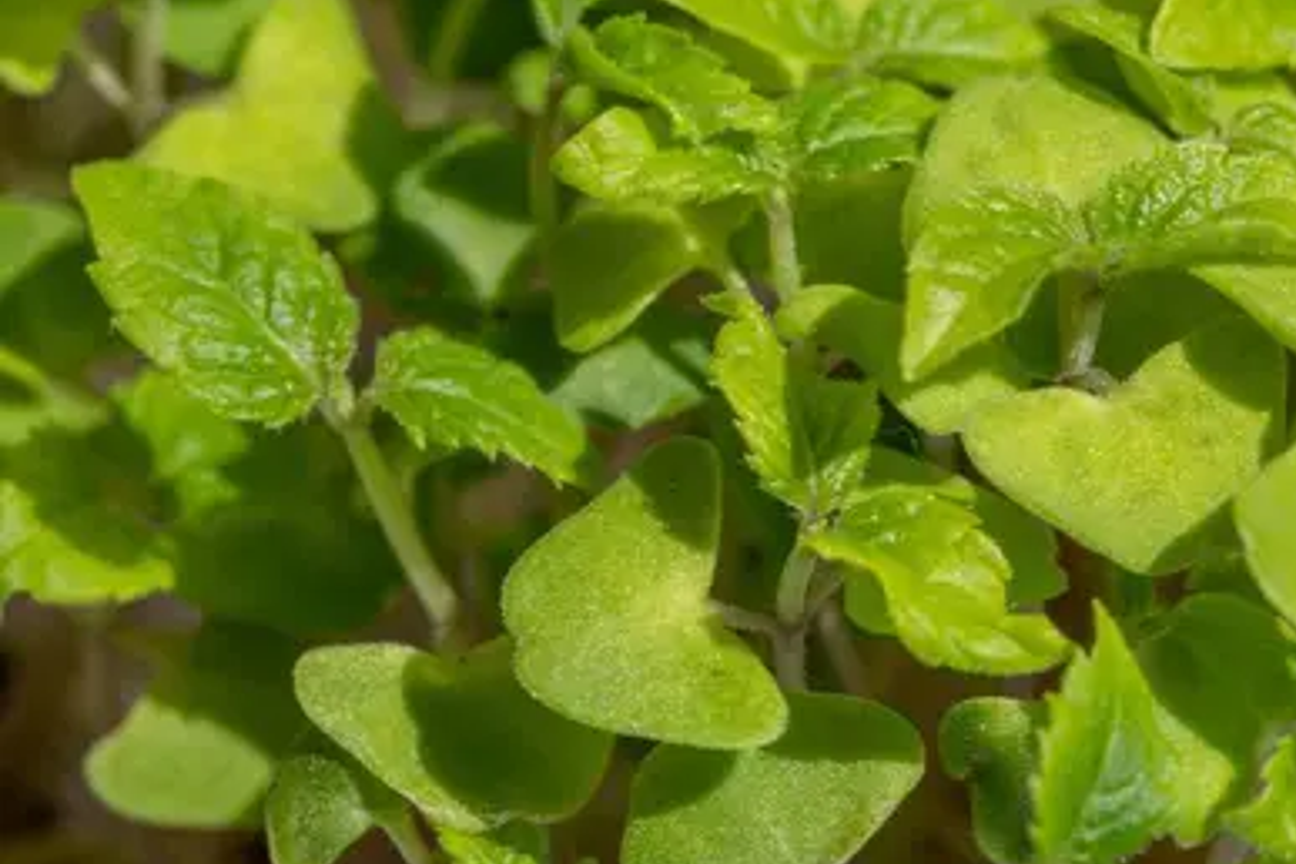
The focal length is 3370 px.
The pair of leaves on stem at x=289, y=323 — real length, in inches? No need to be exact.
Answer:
About 1 inch.
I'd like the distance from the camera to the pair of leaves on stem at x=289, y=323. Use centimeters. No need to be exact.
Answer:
About 15 centimeters.
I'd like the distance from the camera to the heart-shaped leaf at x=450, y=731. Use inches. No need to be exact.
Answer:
About 6 inches.
